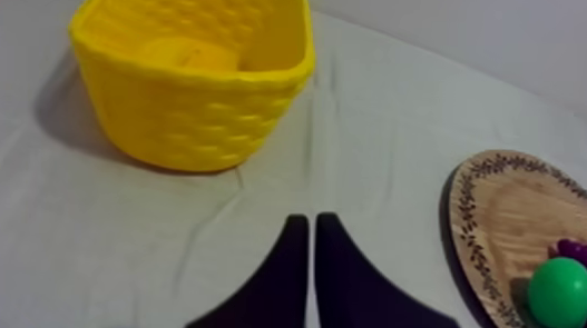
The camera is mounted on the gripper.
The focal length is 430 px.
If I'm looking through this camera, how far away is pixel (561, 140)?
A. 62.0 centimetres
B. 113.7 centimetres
A
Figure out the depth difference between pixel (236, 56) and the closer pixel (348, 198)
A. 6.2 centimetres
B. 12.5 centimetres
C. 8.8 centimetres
C
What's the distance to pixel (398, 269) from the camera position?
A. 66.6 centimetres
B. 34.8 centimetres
B
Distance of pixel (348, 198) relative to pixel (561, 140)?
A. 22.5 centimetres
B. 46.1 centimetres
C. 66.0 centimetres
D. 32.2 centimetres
B
